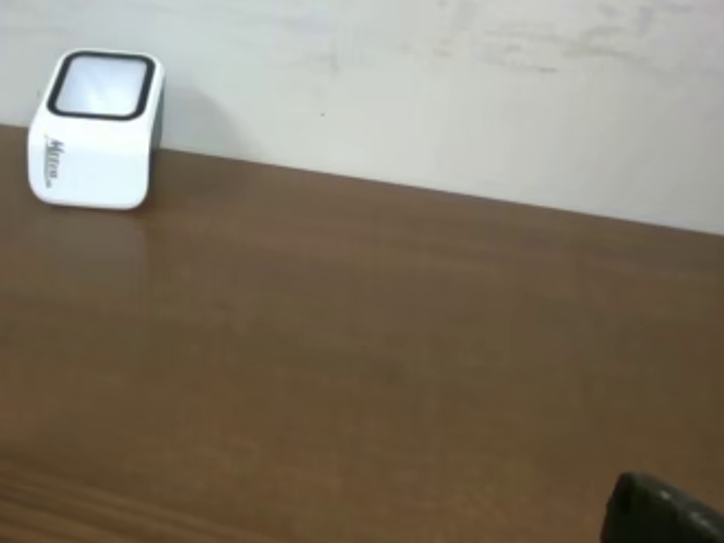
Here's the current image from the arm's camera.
The point at (497, 285) is more remote from the camera than the point at (25, 270) by 8cm.
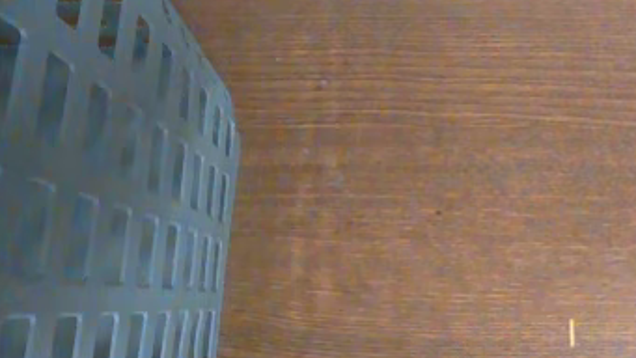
The point at (616, 347) is more remote from the camera than the point at (174, 77) by 4cm.
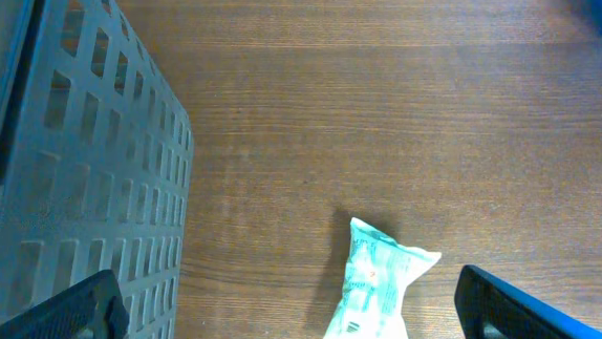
The point at (200, 211) is more remote from the camera than the point at (94, 179) by 19cm.
